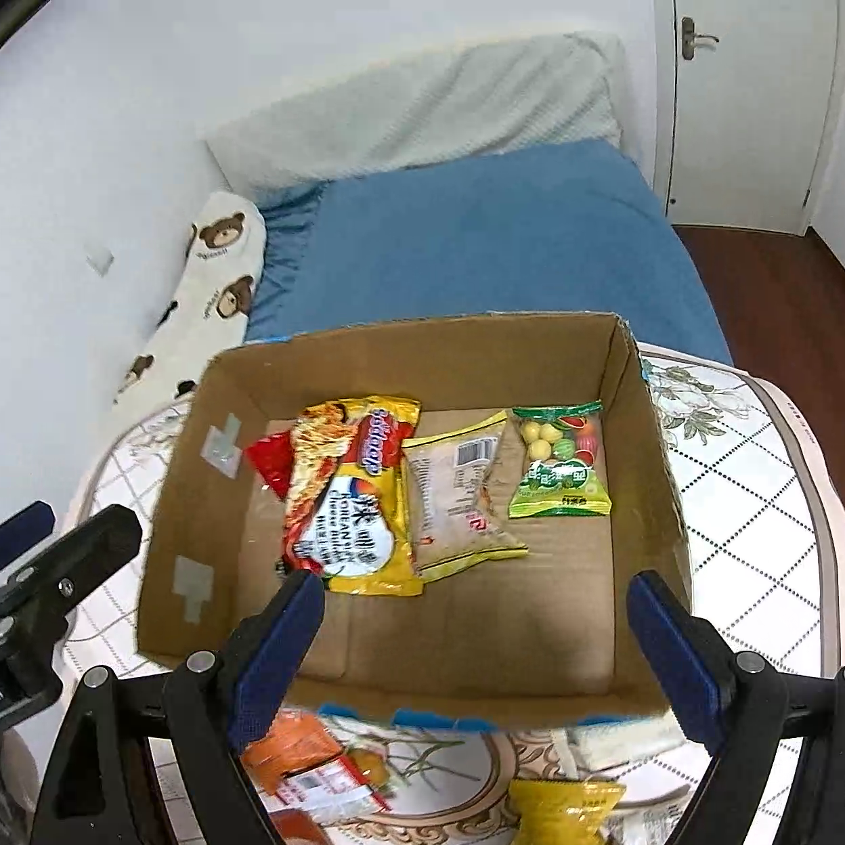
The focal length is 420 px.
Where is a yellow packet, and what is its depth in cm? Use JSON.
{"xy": [460, 533], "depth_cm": 27.0}
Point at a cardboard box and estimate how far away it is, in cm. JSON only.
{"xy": [512, 643], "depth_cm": 26.6}
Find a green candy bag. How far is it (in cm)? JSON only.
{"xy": [561, 484], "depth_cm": 29.0}
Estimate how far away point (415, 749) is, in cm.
25.4
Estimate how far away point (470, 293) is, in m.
0.86
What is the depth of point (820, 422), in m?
1.02
